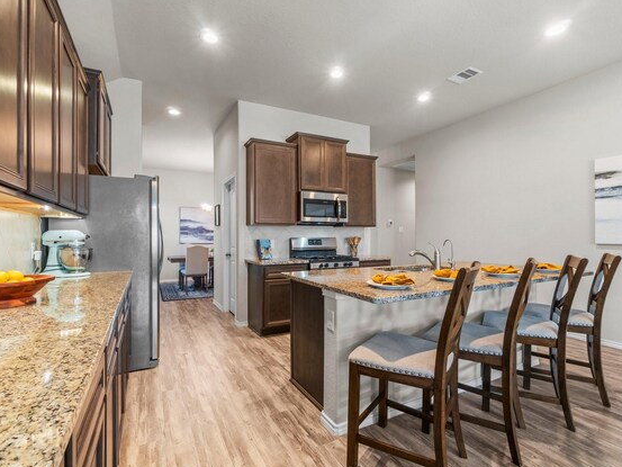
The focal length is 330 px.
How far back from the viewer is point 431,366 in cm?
147

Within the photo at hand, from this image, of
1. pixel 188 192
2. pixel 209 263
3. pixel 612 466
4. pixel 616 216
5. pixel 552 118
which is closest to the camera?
pixel 612 466

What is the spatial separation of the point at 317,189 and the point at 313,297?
244 cm

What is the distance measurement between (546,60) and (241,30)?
10.0ft

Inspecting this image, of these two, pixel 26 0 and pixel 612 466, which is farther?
pixel 612 466

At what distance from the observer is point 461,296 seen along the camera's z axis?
1.43m

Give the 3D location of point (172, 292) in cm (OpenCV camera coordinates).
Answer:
(-290, 123, 695)

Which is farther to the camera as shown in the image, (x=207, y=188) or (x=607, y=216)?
(x=207, y=188)

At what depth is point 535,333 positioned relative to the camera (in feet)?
6.39

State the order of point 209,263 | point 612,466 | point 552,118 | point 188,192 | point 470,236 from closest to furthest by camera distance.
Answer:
1. point 612,466
2. point 552,118
3. point 470,236
4. point 209,263
5. point 188,192

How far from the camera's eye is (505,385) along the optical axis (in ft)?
5.50

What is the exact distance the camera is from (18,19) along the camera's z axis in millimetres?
1248

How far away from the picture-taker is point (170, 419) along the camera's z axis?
2.17 meters

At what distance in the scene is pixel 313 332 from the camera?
2.28 metres

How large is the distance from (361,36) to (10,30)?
258 cm

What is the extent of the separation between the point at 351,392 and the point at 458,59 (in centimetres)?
336

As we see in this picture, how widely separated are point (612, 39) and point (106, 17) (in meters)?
4.48

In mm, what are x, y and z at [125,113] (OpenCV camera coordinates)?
(-2133, -1383, 3835)

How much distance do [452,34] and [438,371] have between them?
9.59 ft

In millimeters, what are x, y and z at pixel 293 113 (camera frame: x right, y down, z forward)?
(-256, -1732, 4746)

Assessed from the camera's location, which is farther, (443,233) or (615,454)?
(443,233)

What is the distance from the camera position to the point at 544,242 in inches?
156

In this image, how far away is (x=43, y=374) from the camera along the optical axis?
2.46ft
